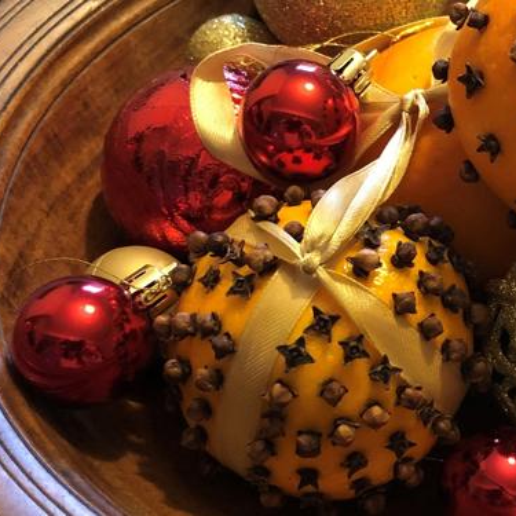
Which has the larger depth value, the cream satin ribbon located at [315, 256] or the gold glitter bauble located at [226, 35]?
gold glitter bauble
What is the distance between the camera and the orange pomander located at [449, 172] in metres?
0.376
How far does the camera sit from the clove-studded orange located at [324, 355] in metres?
0.343
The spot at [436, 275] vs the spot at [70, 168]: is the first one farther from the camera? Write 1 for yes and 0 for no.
0
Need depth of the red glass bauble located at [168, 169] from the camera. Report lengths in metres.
0.390
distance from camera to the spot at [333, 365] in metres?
0.343
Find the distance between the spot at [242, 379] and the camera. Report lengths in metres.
0.348
